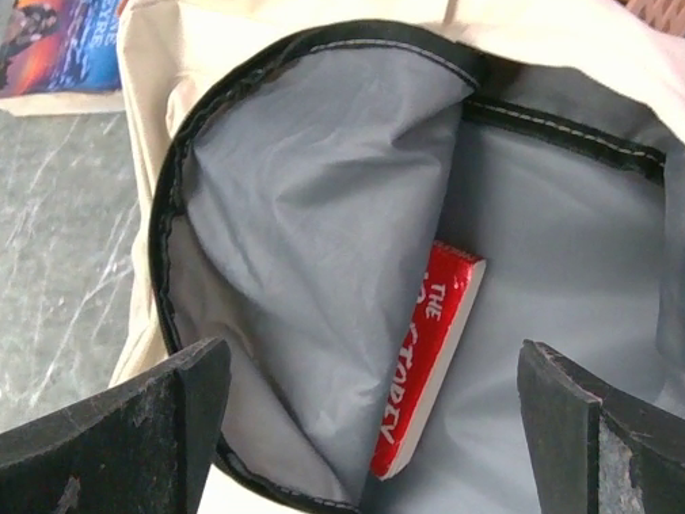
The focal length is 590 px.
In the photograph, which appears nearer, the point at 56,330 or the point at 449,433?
the point at 449,433

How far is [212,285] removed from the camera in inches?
12.87

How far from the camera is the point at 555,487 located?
0.358ft

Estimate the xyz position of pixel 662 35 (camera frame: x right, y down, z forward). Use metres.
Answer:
(0.110, -0.076, 0.196)

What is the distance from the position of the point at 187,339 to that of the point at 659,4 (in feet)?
0.94

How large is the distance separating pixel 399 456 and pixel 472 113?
0.18m

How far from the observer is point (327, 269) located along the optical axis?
0.27 meters

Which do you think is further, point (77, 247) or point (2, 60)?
point (2, 60)

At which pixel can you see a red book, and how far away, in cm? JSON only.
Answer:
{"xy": [426, 365], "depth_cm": 29.8}

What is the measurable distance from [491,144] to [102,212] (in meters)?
0.38

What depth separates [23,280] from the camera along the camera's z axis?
22.24 inches

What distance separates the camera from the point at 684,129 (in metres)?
0.17

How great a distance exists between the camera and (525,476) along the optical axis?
0.958 ft

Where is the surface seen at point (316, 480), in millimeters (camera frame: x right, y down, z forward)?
(-13, 113, 296)

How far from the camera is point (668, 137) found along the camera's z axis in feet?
0.75

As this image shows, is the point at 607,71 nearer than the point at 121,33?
Yes

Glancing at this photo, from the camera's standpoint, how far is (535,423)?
123 mm

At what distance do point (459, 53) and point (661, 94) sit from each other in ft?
0.27
